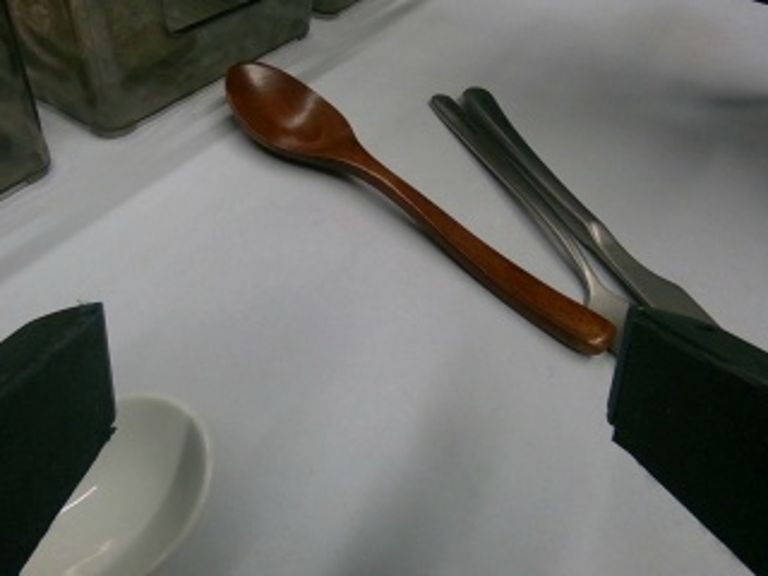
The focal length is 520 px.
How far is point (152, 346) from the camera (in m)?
0.151
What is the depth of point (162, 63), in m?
0.212
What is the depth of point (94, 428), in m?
0.081
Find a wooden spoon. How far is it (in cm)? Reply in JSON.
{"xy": [286, 116], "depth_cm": 21.3}
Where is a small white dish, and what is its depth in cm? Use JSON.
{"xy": [133, 510], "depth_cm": 12.1}
